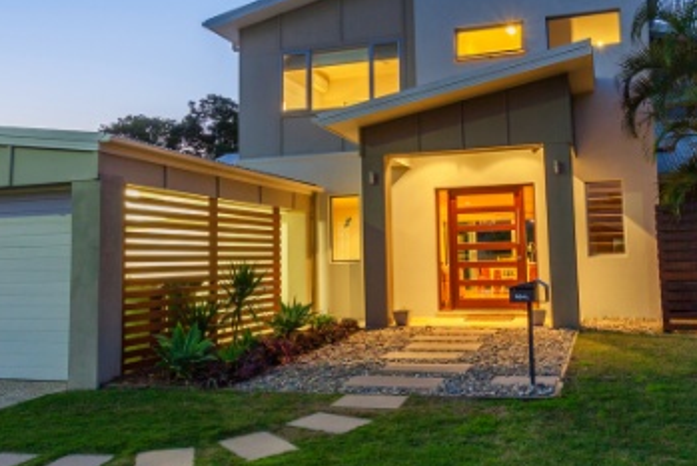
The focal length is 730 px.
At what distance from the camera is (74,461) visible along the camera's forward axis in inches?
190

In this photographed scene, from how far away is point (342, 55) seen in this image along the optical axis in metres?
13.7

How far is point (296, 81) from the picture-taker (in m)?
13.9

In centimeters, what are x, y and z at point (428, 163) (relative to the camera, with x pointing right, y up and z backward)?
(142, 126, -1298)

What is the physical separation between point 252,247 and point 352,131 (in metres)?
2.46

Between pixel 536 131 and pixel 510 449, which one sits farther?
pixel 536 131

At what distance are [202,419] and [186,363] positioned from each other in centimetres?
179

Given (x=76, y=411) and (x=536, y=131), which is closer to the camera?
(x=76, y=411)

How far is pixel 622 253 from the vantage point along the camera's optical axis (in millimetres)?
12352

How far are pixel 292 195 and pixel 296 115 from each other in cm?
204

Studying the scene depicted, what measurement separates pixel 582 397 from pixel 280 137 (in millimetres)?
8764

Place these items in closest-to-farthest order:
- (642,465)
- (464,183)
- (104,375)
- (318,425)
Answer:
(642,465)
(318,425)
(104,375)
(464,183)

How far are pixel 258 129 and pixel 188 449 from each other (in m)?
9.62

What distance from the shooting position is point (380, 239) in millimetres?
11205

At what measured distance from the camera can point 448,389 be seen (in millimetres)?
6922

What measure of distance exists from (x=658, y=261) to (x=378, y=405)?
6.72 meters

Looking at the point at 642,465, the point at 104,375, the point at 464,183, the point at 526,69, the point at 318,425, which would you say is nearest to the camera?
the point at 642,465

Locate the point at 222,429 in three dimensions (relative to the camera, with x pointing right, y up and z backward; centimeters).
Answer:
(-94, -144, -555)

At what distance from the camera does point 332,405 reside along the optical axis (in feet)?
20.9

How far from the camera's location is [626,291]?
1228 cm

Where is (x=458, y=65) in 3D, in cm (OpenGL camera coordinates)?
(199, 305, -1303)

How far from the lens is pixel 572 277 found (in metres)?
10.5
